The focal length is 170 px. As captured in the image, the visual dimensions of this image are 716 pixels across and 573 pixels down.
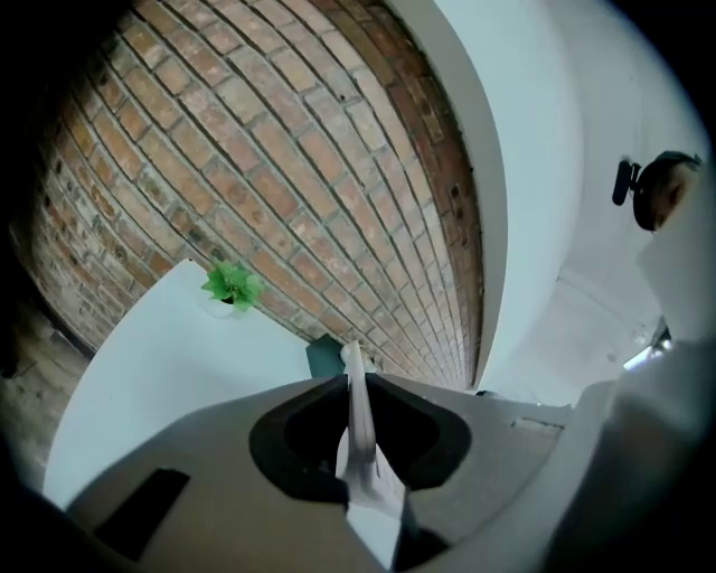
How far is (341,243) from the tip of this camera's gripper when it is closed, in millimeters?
324

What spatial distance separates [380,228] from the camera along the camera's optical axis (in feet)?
1.34

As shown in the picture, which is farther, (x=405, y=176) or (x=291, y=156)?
(x=405, y=176)

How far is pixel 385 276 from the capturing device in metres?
0.49

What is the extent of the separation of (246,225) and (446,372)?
5.184 feet

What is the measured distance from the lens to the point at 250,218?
0.951ft

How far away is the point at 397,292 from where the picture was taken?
54.0 centimetres

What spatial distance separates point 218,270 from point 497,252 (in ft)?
2.51

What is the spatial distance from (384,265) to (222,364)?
1.395 feet

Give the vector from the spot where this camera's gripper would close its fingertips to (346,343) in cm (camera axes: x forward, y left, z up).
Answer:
(45.5, 4.6, -14.1)

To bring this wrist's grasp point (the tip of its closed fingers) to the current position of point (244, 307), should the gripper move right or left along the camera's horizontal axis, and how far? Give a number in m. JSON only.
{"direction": "left", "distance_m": 0.201}

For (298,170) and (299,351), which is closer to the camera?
(298,170)

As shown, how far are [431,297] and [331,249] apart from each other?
1.441ft

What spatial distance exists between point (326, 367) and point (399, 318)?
34.1cm

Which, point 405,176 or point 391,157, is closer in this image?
point 391,157

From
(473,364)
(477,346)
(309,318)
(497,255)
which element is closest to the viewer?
(309,318)

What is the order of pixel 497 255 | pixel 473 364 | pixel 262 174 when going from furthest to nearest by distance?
1. pixel 473 364
2. pixel 497 255
3. pixel 262 174

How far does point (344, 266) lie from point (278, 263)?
0.16m

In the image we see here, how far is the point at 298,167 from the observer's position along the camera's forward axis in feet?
0.91

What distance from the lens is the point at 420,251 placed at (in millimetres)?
490

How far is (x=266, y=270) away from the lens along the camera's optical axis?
0.35 m

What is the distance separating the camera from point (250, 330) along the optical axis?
30.6cm

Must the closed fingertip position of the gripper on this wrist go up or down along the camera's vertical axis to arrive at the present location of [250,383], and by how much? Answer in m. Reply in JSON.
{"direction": "down", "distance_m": 0.102}

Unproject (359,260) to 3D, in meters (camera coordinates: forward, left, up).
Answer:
(0.430, -0.007, 0.069)

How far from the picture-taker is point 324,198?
327 millimetres

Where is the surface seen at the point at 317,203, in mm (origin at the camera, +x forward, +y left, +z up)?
(325, 83, 175)

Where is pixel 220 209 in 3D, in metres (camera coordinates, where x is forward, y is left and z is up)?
(0.258, 0.264, 0.150)
